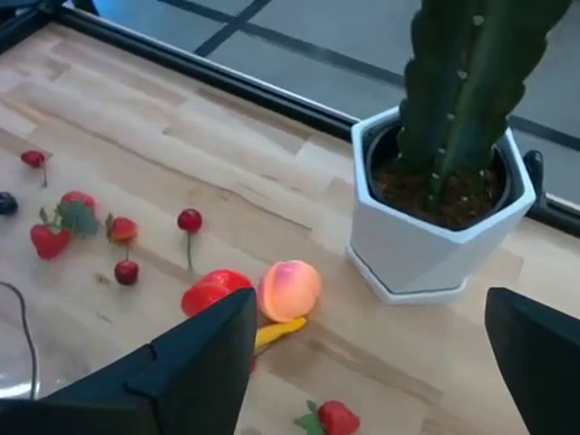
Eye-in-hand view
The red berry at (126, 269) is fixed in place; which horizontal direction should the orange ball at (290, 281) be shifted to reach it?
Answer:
left
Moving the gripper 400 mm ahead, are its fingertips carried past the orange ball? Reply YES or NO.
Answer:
YES
